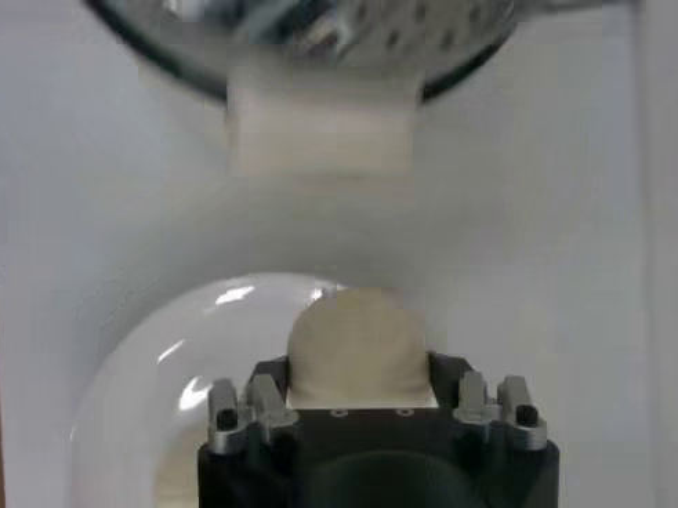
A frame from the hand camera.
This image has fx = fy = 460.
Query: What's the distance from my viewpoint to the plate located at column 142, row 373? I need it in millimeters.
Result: 358 millimeters
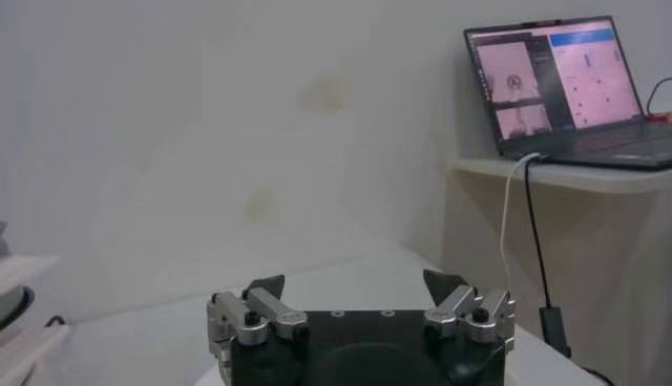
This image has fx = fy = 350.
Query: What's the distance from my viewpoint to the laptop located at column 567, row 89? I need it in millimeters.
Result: 677 millimeters
